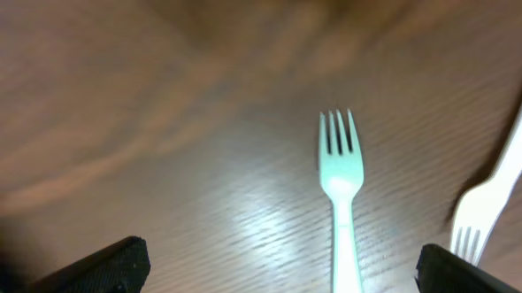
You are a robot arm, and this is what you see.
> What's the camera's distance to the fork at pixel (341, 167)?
Maybe 17.1cm.
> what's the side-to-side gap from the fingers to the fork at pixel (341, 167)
3.6cm right or so.
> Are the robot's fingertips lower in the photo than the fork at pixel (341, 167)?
Yes.
